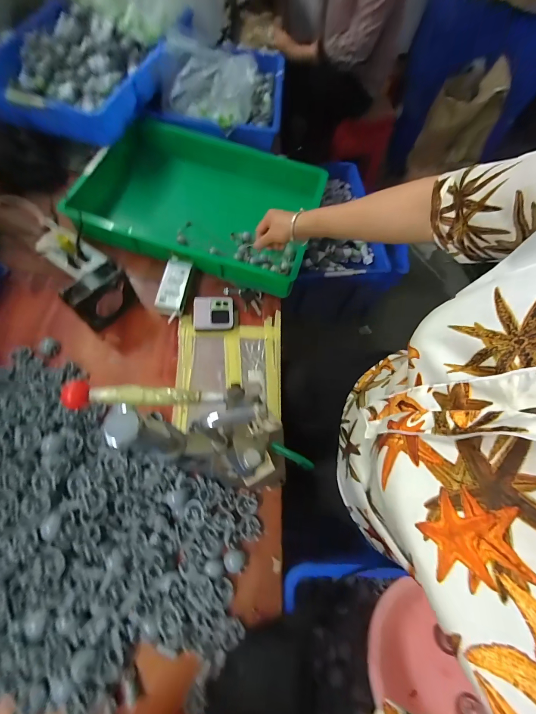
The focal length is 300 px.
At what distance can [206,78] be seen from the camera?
86.9 cm

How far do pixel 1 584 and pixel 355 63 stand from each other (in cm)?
183.2

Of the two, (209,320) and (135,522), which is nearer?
(135,522)

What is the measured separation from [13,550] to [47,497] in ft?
0.248

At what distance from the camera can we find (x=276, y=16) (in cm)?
144.1

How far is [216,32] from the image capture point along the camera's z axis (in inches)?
45.71

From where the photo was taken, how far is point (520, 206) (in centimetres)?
26.9

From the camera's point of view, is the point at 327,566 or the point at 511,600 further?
the point at 327,566

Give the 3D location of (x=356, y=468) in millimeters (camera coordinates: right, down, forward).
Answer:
(130, 164, 437)

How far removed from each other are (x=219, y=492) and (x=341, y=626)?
42.6cm

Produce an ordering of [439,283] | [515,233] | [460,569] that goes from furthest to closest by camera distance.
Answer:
[439,283]
[515,233]
[460,569]

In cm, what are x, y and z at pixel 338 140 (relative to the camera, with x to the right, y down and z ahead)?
(39.4, -122.0, 167.5)

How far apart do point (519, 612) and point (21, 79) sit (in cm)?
146.2

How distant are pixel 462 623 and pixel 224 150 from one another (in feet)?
3.356

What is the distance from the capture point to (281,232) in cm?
55.5

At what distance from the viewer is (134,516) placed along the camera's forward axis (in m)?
0.493

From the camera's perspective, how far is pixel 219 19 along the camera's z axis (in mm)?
1123

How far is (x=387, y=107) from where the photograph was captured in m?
1.560

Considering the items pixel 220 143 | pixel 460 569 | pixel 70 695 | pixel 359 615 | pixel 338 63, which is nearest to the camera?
pixel 460 569

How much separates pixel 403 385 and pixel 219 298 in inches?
18.22

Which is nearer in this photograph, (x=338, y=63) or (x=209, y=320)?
(x=209, y=320)

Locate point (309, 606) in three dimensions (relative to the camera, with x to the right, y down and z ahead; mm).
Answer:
(81, 487, 580)

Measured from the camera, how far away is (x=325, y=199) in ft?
4.354
